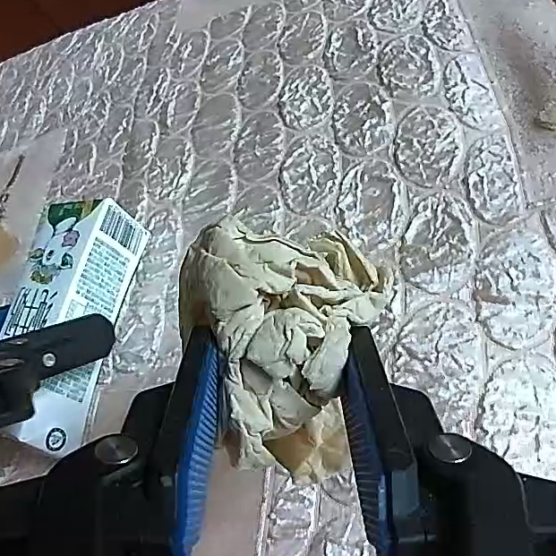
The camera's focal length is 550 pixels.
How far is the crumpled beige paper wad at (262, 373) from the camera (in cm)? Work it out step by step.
Physical size: about 5.6 cm
Edges: (241, 466), (294, 240)
Apparent size = sqrt((294 - 241)^2 + (466 - 240)^2) = 232 px
Depth = focal length * physical size / apparent size = 550 * 5.6 / 232 = 13.3 cm
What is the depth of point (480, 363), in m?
0.162
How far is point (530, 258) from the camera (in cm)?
17.3
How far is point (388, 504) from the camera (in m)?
0.072
